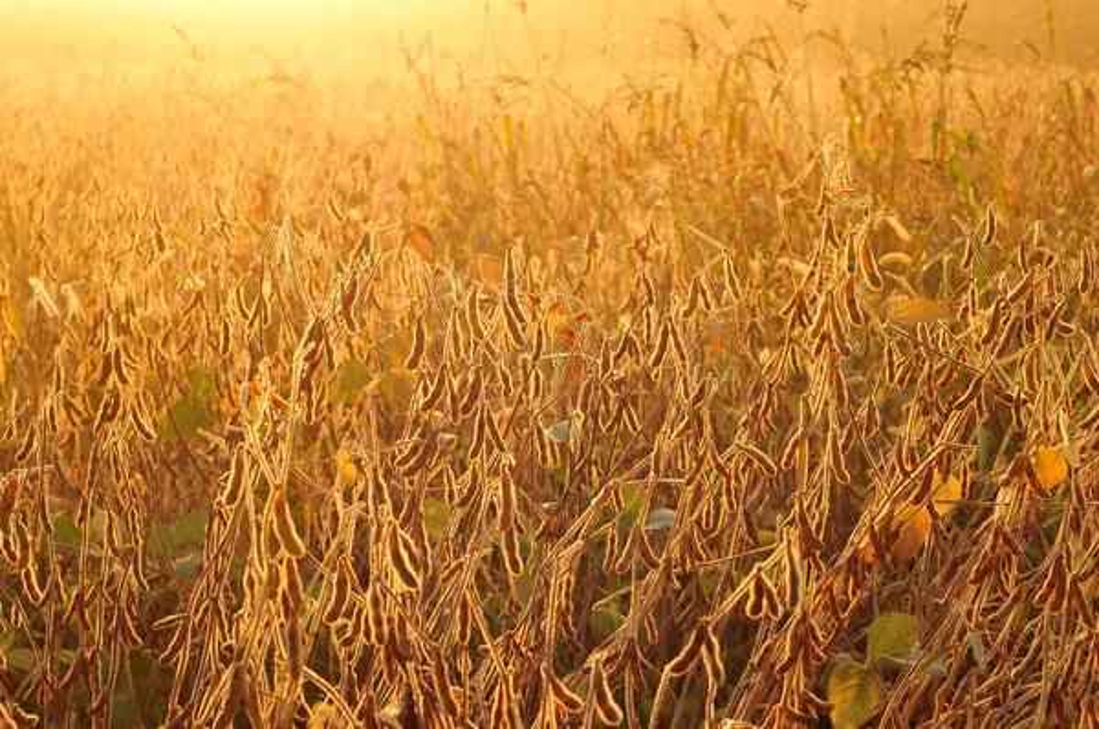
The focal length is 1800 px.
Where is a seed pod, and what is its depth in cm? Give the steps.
Pixel: (402, 559)
Edges: (392, 524), (413, 590)
Size in the image = √((413 − 392)² + (590 − 524)²) = 69 px
Physical size ≈ 4.6 cm
Depth = focal length × physical size / size in the image = 1800 × 4.6 / 69 = 120.0 cm
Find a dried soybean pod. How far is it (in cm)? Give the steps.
Pixel: (339, 592)
Edges: (330, 623), (345, 559)
Size in the image = √((345 − 330)² + (623 − 559)²) = 66 px
Physical size ≈ 4.5 cm
Depth = focal length × physical size / size in the image = 1800 × 4.5 / 66 = 122.7 cm
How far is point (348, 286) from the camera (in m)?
1.332
